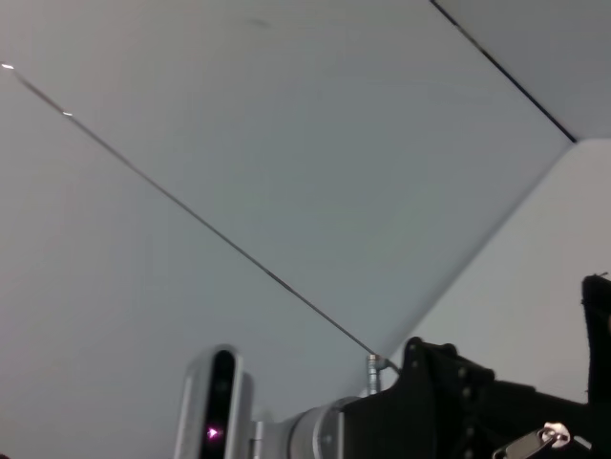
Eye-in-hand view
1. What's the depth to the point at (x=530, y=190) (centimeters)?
roughly 81.2 cm
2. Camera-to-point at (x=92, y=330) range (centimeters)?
roughly 72.2 cm
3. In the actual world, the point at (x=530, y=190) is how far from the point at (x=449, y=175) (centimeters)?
roughly 12.3 cm
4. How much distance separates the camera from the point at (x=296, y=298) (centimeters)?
roughly 76.8 cm
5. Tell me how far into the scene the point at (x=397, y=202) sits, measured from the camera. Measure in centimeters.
roughly 77.7 cm
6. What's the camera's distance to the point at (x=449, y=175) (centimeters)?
roughly 78.6 cm
